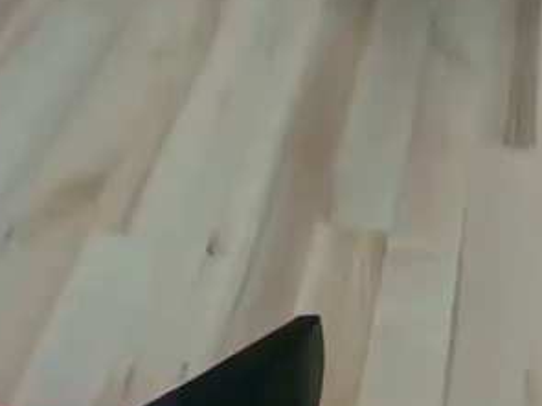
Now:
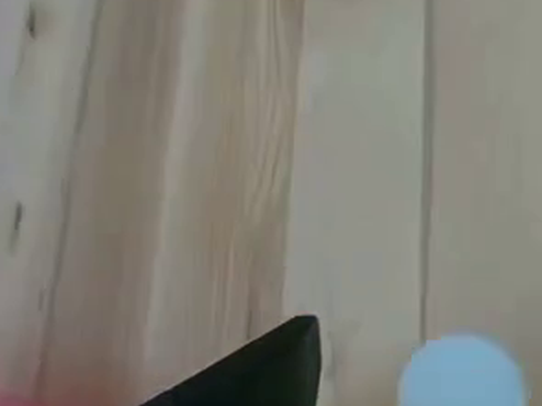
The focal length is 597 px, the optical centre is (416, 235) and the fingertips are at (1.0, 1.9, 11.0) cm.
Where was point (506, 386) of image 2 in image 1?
out of view
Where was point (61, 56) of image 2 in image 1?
[227, 273]
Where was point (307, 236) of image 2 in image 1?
out of view
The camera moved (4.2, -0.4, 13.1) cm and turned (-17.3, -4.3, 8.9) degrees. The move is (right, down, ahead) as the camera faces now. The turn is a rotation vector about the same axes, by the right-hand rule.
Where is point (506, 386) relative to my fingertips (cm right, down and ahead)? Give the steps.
In image 1: out of view, so can't triangulate
Depth by eye ≈ 11.6 cm
Right of the camera = (x - centre x) × depth / focal length = (506 - 416) × 11.6 / 597 = 1.7 cm
Down from the camera = (y - centre y) × depth / focal length = (386 - 235) × 11.6 / 597 = 2.9 cm
From the fingertips = (right, down, depth) - fingertips = (1.7, 2.9, 11.6) - (1.0, 1.9, 11.0) = (0.7, 1.0, 0.6) cm
Between the fingers? maybe
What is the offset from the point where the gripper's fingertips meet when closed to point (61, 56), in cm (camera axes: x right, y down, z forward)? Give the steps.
In image 1: (227, 273)
Lens distortion: small
Without the rotation = (227, 273) rotated by (17.3, 4.3, -8.9) degrees = (266, 118)
Parallax in x = 266 - 61 = 205 px
Pixels from centre = 266 - 416 = -150 px
Depth = (focal length × move right - pixels from centre × move ahead) / parallax = (597 × 4.2 - (-150) × 13.1) / 205 = (2507.4 - (-1965)) / 205 = 4472.4 / 205 = 21.8 cm
Right of the camera ≈ -13.1 cm
Down from the camera ≈ -6.6 cm
From the fingertips = (right, down, depth) - fingertips = (-13.1, -6.6, 21.8) - (1.0, 1.9, 11.0) = (-14.1, -8.5, 10.8) cm
Between the fingers? no
